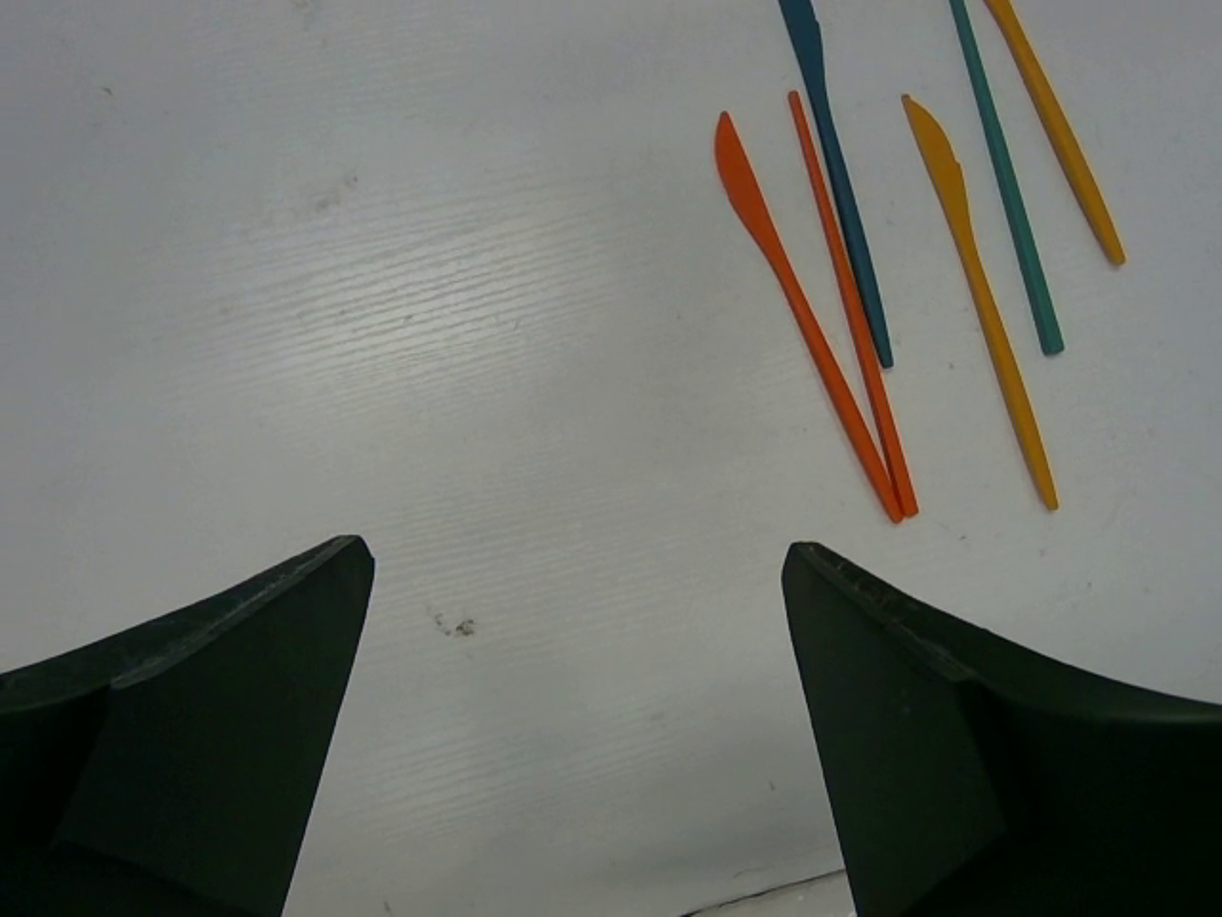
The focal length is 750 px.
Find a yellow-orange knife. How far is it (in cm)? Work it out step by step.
Position in the image: (944, 167)
Endpoints: (922, 108), (1057, 502)
Size in pixels = √((1057 − 922)² + (502 − 108)²) = 416 px
Real size ≈ 17.8 cm
Distance from the camera = focal length × real size / size in pixels = 750 × 17.8 / 416 = 32.1 cm
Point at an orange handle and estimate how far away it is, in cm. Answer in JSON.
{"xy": [854, 314], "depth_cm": 31.1}
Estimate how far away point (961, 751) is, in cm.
7.8
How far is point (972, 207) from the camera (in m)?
0.32
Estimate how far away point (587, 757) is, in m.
0.30
